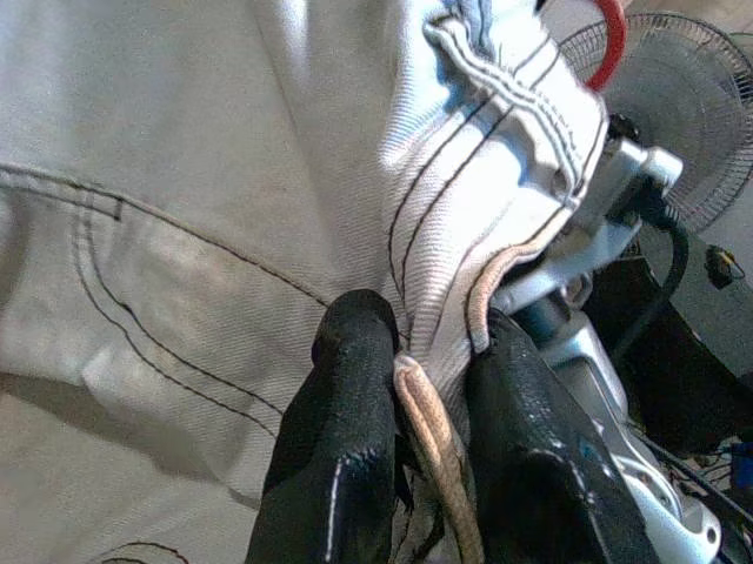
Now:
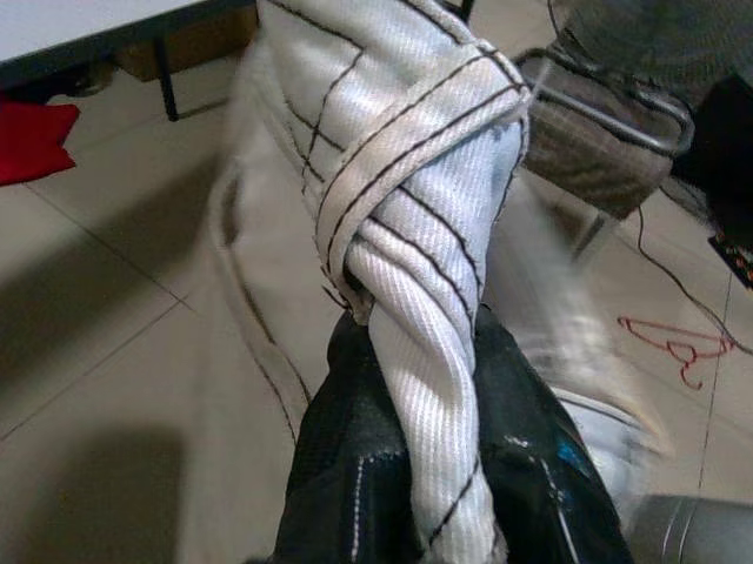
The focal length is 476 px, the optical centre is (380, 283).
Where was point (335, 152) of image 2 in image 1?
moved
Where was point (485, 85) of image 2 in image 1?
moved
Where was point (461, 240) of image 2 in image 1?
moved
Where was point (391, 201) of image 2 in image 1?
moved
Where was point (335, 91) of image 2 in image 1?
moved
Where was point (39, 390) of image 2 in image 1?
out of view
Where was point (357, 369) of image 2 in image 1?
on the gripper
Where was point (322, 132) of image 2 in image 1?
moved
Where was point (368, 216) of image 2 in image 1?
moved
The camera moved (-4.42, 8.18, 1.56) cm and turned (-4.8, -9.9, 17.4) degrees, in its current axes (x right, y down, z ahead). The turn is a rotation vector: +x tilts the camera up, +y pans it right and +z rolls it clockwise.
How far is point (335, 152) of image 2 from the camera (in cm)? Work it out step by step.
Same point in image 1: it moved, so can't triangulate
Depth by eye ≈ 7.4 cm
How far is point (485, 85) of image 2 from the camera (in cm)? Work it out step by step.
Same point in image 1: it moved, so can't triangulate
Depth by eye ≈ 6.7 cm
